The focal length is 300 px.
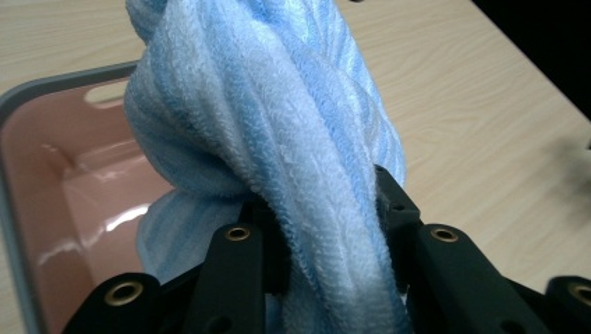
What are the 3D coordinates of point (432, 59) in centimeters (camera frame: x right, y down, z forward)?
(21.4, -16.9, 47.0)

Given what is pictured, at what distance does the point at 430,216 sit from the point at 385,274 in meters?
0.300

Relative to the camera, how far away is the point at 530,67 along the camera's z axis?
0.529 m

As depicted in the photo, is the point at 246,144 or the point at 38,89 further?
the point at 38,89

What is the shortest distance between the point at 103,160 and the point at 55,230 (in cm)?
7.9

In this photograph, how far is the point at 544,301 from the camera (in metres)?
0.061

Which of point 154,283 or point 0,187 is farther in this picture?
point 0,187

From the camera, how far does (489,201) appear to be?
37.1 cm

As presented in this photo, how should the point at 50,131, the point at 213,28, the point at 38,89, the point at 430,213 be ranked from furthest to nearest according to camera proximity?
1. the point at 430,213
2. the point at 50,131
3. the point at 38,89
4. the point at 213,28

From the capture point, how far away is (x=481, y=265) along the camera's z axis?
0.061 meters

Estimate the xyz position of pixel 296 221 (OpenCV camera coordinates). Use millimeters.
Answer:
(0, 13, 74)

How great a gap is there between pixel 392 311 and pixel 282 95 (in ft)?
0.189

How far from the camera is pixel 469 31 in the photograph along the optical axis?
532 mm

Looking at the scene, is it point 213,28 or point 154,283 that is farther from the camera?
point 213,28

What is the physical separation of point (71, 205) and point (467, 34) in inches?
24.49

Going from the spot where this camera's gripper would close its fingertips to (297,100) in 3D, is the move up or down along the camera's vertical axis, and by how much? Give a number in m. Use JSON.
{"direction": "up", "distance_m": 0.025}

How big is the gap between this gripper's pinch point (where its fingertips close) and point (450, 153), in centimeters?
33.6

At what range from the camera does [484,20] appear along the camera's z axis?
1.837 feet

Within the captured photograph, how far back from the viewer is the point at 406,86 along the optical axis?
0.425 m

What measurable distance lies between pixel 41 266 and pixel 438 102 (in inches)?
18.09

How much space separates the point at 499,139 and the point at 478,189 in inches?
4.17

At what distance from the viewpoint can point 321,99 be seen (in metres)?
0.080

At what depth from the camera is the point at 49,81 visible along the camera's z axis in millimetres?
200

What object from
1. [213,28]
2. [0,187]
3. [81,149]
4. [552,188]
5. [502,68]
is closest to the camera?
[213,28]

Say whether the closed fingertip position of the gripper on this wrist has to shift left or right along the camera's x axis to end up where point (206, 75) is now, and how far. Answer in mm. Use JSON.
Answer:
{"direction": "left", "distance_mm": 34}

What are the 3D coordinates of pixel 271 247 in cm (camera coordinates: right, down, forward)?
(-0.6, 2.1, 8.0)

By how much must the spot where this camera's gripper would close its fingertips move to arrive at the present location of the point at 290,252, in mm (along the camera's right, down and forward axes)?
(-11, 14, -36)
